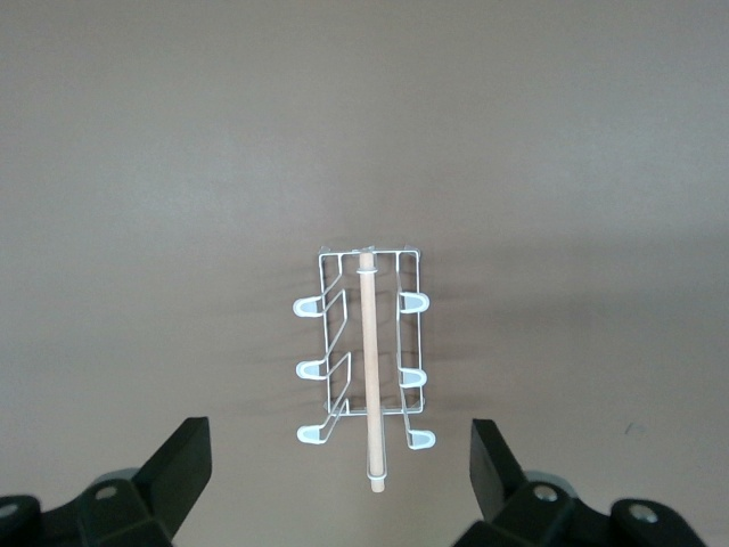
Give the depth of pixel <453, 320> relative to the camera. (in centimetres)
61.2
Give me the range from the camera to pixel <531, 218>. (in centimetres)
59.0
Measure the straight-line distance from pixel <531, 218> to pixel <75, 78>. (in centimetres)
63.0
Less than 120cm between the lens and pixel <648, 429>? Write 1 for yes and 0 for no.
1
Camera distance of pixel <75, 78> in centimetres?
57.5
